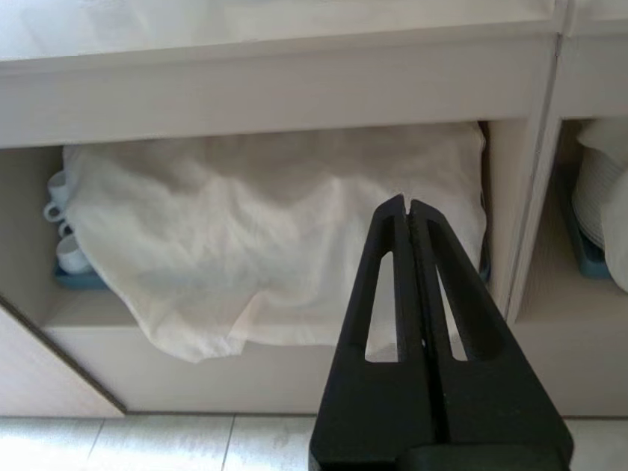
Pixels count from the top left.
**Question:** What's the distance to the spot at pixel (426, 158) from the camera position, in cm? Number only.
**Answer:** 74.1

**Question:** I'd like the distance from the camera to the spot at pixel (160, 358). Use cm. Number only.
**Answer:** 97.0

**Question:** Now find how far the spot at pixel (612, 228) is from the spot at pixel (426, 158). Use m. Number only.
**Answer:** 0.299

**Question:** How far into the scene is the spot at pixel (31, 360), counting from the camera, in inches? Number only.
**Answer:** 39.5

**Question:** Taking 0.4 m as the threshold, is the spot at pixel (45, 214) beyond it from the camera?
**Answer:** Yes

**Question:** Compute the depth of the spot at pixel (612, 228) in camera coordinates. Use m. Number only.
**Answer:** 0.686

